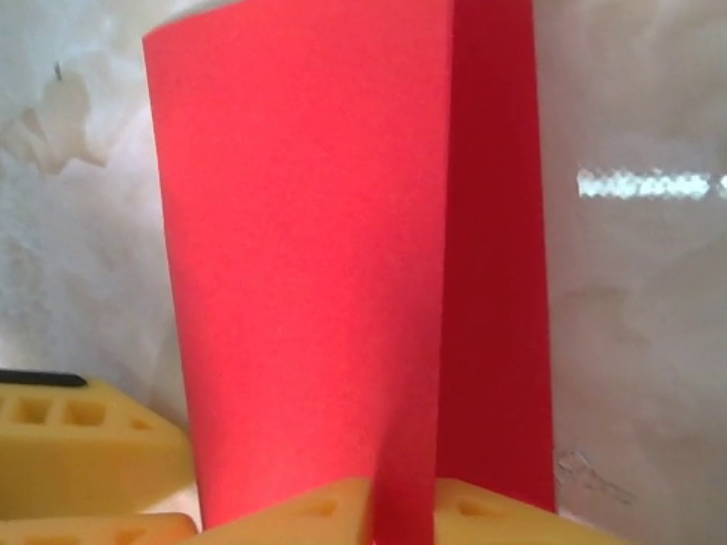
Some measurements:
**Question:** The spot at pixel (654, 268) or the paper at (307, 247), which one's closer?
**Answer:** The spot at pixel (654, 268).

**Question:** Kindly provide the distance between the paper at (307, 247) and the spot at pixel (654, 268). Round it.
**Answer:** 6 centimetres.

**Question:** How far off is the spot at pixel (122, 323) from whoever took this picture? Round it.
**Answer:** 17 centimetres.

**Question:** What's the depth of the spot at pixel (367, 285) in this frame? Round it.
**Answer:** 10 centimetres.

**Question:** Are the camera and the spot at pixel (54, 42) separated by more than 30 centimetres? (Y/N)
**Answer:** N.

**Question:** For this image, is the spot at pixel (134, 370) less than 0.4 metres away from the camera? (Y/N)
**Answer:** Y.

